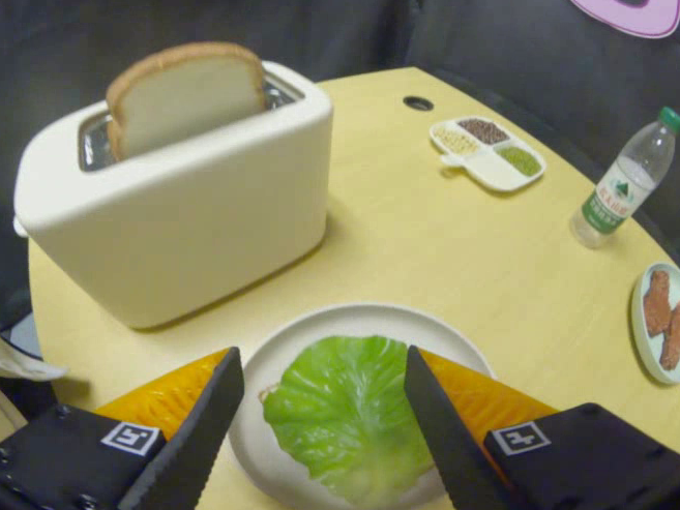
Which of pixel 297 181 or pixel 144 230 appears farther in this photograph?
pixel 297 181

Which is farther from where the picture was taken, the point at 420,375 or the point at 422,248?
the point at 422,248

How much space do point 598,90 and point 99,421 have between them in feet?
2.415

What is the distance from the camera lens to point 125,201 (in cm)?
14.2

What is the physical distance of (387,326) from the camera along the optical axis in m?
0.266

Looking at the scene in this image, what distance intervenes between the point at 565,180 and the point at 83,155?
0.587 metres

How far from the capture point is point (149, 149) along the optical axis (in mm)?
155

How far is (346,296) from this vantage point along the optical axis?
0.302 m

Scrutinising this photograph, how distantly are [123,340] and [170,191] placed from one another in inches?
7.48

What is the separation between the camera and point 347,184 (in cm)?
38.2

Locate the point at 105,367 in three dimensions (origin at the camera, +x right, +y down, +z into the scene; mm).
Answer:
(-205, 120, 232)

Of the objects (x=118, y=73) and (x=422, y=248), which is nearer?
(x=422, y=248)

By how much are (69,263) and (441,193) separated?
1.242 feet

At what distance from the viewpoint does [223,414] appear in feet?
0.364

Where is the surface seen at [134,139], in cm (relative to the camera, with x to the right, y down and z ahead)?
(-10.9, -6.7, 14.5)

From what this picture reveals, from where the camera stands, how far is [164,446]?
6.8 centimetres

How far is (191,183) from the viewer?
0.160 m

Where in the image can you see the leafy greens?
(343, 415)
